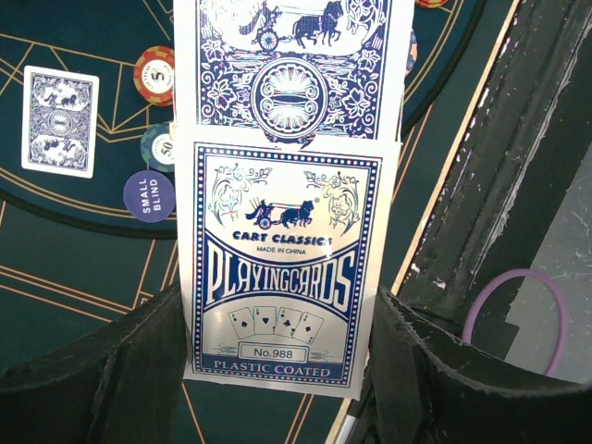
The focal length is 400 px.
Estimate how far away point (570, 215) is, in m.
0.38
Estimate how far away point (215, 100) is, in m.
0.11
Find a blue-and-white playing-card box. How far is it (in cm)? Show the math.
Pixel: (281, 224)
Edge pixels: (179, 251), (379, 270)
Apparent span = √((379 − 179)² + (270 − 251)²) = 201 px
True span ≈ 6.2 cm
Depth = focal length × true span / apparent span = 400 × 6.2 / 201 = 12.3 cm
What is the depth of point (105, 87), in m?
0.34
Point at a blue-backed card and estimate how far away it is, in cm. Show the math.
Pixel: (61, 92)
Edge pixels: (55, 173), (61, 71)
Apparent span = √((61 − 55)² + (173 − 71)²) = 102 px
True span ≈ 8.8 cm
Depth = focal length × true span / apparent span = 400 × 8.8 / 102 = 34.5 cm
